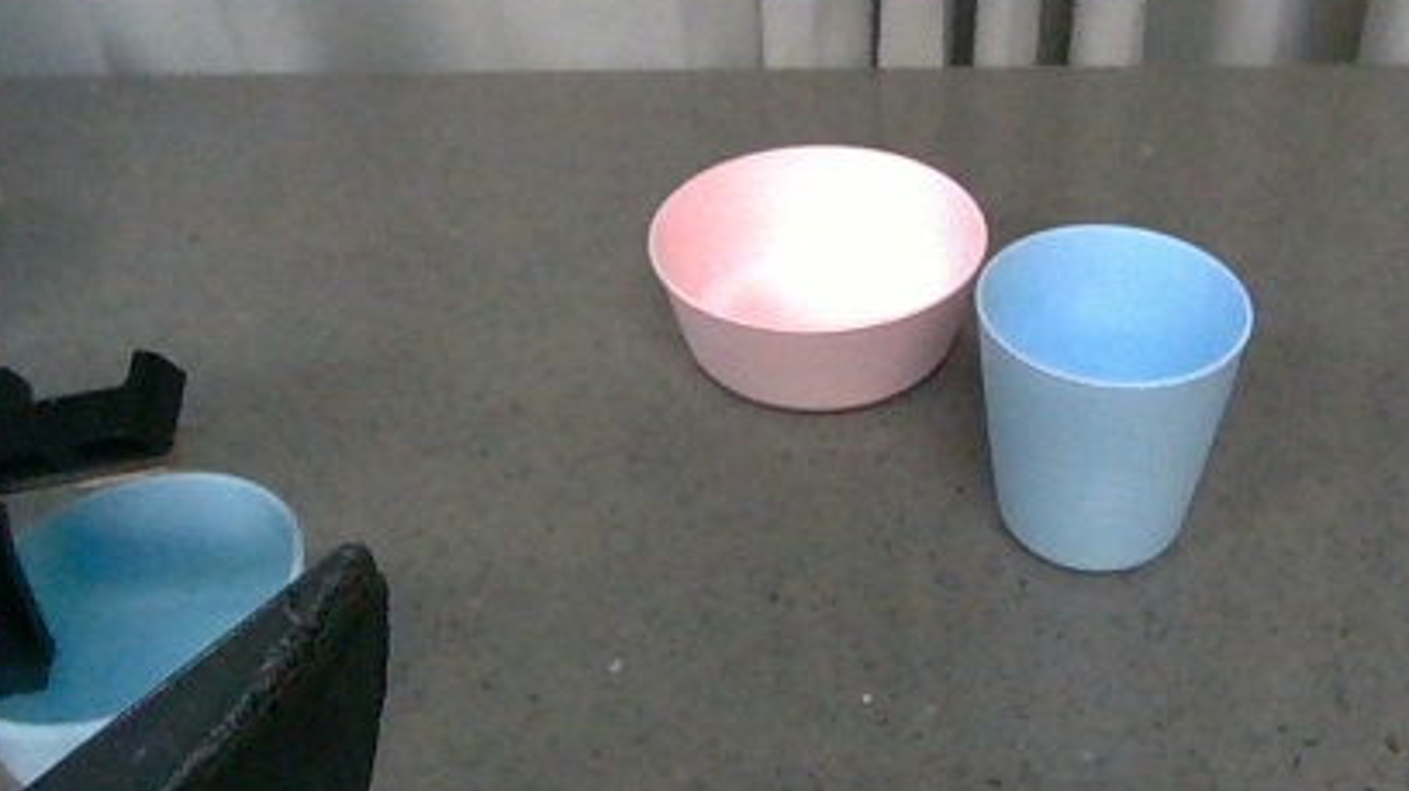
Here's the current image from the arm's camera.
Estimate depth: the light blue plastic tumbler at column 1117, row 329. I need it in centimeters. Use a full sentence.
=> Measured from the camera, the light blue plastic tumbler at column 1117, row 329 is 42.8 centimetres away.
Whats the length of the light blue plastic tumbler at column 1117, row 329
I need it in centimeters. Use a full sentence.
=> At its longest, the light blue plastic tumbler at column 1117, row 329 measures roughly 10.3 centimetres.
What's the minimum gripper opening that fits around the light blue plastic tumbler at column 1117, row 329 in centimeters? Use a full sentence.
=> To grasp the light blue plastic tumbler at column 1117, row 329, the gripper must open about 6.7 centimetres.
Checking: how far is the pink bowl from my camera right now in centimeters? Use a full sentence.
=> The range from the camera to the pink bowl is 54.1 centimetres.
